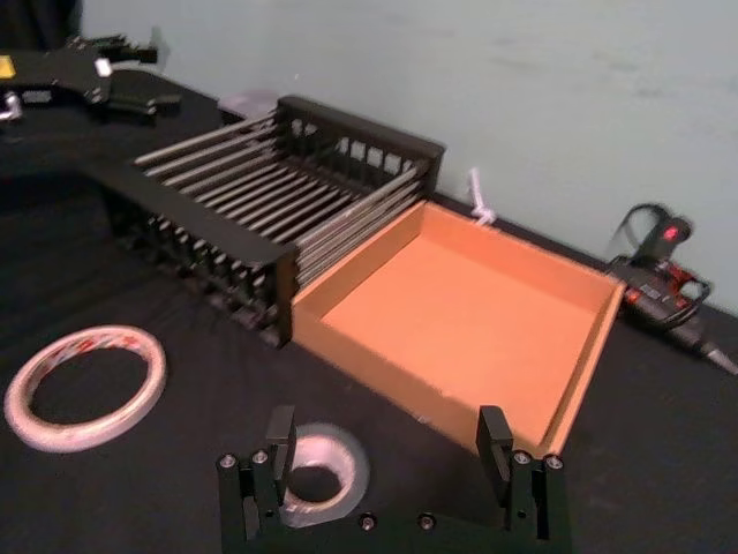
Q1. In this picture, how far from the camera is point (343, 336)?
A1. about 31.8 centimetres

Q2. In this picture, how far from the camera is point (472, 369)?
A2. about 34.7 centimetres

Q3. In this picture, how far from the camera is point (698, 486)?
A3. about 28.7 centimetres

Q4. In this picture, how far from the camera is point (648, 465)?
A4. about 29.5 centimetres

Q5. In this picture, how far from the camera is point (590, 297)?
A5. about 40.9 centimetres

Q6. In this picture, how far from the camera is point (352, 214)?
A6. about 36.5 centimetres

Q7. How far is point (546, 446) from where the picture was taken?
A7. about 26.5 centimetres

